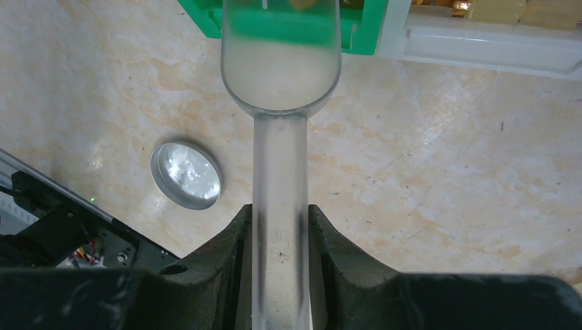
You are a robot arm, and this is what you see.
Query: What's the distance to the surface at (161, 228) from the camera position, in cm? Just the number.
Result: 39.3
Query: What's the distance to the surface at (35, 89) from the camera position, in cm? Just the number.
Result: 33.0
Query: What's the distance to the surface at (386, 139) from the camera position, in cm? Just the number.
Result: 24.8
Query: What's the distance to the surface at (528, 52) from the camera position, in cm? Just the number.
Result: 15.9
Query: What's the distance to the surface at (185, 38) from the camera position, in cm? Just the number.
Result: 25.1
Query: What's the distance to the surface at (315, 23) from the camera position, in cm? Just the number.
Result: 13.5
